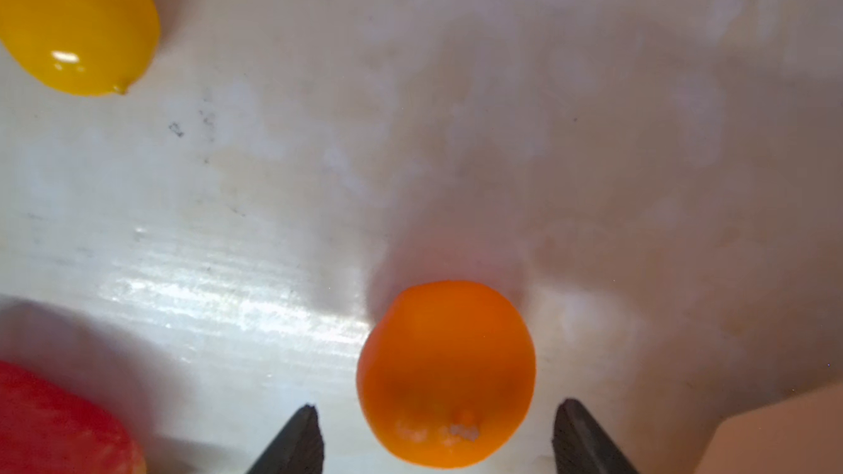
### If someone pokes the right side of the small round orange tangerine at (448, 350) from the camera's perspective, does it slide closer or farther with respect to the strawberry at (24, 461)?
Closer

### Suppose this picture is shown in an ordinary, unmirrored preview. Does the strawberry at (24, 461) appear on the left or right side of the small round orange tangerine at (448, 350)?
Left

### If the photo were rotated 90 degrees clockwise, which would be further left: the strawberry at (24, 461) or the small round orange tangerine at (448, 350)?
The strawberry

